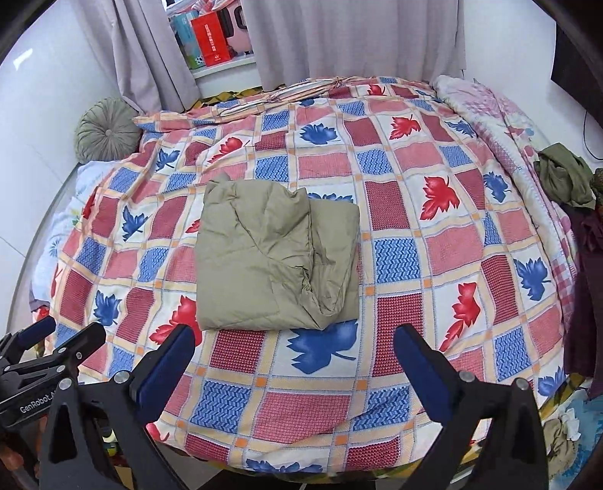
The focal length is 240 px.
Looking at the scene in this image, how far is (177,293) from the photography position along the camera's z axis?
48.6 centimetres

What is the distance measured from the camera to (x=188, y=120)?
0.80 meters

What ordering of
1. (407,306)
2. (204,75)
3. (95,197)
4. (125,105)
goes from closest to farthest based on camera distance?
(407,306) < (95,197) < (125,105) < (204,75)

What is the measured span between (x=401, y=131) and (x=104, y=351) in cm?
110.0

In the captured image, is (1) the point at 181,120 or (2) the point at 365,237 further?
(1) the point at 181,120

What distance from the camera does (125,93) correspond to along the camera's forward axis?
0.72 metres

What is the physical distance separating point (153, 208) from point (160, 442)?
658 mm

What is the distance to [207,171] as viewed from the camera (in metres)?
0.68

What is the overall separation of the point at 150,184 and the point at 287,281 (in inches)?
25.75

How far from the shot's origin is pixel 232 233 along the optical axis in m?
0.42

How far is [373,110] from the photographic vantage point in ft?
2.43

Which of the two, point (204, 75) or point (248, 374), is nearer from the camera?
point (248, 374)

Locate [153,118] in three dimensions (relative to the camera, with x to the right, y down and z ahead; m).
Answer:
(-0.646, -0.576, 0.790)

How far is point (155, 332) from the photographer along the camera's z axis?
0.43 m

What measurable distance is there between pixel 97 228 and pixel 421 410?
979 millimetres

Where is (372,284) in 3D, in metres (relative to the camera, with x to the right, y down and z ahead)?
(0.142, 0.077, 0.452)

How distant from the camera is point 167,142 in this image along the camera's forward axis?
78.3 centimetres
